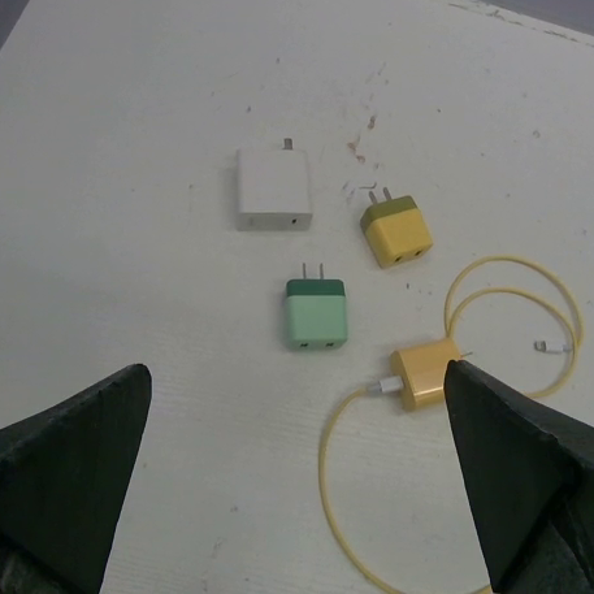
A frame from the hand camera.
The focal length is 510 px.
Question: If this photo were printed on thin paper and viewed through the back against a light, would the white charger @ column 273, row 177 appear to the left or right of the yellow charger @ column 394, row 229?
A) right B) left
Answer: A) right

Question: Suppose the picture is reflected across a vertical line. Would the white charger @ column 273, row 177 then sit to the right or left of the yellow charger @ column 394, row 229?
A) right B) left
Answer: A) right

